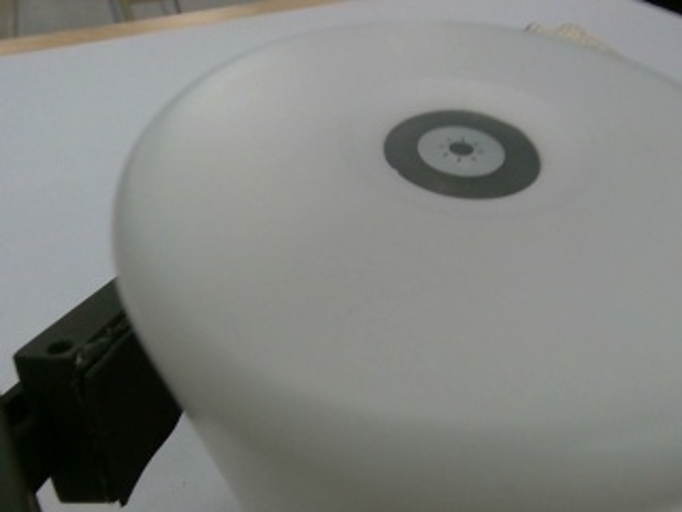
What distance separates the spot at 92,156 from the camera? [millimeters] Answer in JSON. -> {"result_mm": 272}
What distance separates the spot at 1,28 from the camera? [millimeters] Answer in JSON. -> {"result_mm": 1845}
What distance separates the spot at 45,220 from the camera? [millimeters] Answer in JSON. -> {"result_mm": 237}
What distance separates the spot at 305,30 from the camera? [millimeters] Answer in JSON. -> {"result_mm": 392}
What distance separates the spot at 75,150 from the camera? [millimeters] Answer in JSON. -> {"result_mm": 277}
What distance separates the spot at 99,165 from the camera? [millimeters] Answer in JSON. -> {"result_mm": 267}
